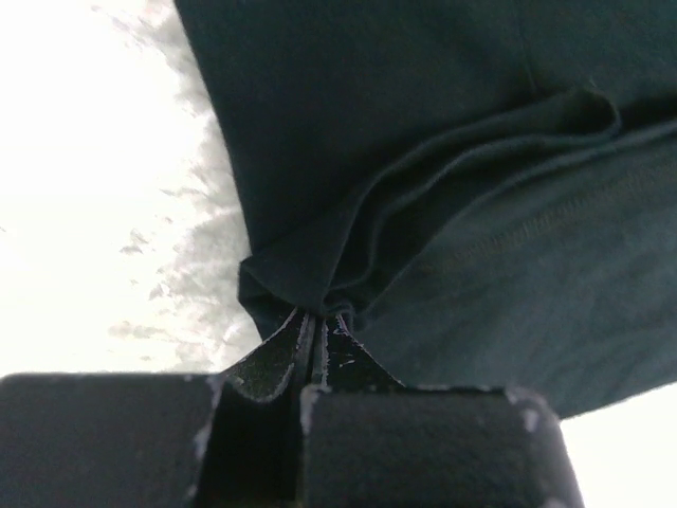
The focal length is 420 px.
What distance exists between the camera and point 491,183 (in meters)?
0.141

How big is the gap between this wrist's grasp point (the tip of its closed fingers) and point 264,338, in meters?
0.028

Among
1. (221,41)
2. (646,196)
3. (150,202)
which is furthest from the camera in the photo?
(646,196)

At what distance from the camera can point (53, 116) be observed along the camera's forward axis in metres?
0.112

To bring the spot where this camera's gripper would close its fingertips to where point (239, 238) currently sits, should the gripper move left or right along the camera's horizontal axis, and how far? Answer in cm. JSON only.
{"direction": "left", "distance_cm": 2.9}

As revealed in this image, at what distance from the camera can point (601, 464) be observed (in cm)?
34.3

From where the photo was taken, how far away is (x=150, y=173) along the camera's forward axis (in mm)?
126

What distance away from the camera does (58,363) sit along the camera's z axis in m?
0.156

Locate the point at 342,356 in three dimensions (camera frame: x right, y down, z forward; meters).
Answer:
(0.001, 0.022, 0.091)

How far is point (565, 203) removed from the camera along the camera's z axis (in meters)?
0.155

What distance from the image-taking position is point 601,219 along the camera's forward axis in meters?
0.163

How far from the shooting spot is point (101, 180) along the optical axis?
0.124m

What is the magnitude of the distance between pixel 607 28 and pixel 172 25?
0.126 meters

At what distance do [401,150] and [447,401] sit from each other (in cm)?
11.1

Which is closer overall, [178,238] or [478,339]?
[178,238]

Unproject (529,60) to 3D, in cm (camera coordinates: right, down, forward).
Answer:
(5.8, -5.9, 12.4)

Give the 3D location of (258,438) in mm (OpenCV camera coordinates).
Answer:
(-9, 22, 49)

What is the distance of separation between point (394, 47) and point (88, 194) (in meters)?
0.101

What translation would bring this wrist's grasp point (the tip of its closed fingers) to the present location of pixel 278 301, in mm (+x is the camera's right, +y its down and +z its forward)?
(-15, -1, 3)

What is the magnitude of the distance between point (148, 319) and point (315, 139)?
0.302ft

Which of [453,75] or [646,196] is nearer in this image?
[453,75]

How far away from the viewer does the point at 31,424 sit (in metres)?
0.032

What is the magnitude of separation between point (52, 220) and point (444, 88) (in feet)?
0.417

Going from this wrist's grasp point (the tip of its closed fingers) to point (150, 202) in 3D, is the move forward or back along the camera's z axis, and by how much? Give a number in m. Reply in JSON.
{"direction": "back", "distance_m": 0.018}

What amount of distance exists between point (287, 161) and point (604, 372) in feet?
0.704

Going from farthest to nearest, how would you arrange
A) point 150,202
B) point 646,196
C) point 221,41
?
point 646,196 > point 150,202 > point 221,41

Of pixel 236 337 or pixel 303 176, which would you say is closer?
pixel 303 176
